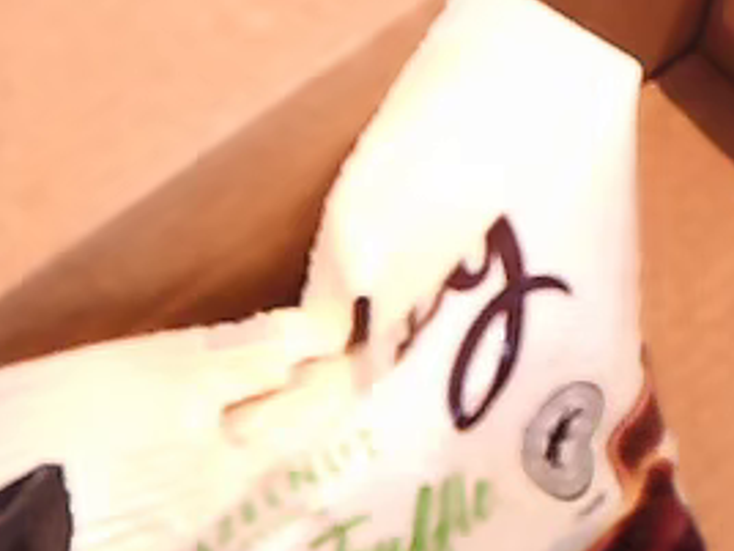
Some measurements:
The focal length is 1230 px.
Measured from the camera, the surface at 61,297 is 13.8 cm away.
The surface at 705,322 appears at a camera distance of 18.8 cm.
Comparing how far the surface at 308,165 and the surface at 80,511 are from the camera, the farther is the surface at 308,165.
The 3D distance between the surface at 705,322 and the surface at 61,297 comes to 9.9 cm.
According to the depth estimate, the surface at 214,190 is 14.1 cm from the camera.
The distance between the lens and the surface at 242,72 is 13.9 cm.
